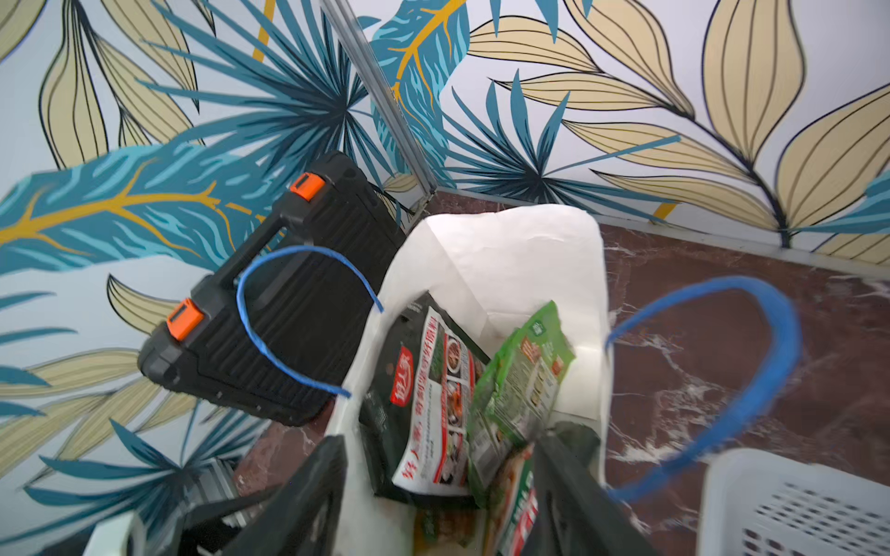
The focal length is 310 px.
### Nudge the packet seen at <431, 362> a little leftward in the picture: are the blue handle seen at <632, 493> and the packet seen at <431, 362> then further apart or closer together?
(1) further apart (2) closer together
(1) further apart

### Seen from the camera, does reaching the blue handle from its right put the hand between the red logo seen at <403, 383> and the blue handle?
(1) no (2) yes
(1) no

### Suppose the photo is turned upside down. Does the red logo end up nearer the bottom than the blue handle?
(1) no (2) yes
(2) yes

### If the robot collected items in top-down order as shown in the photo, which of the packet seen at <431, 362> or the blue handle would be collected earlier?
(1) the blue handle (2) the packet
(2) the packet

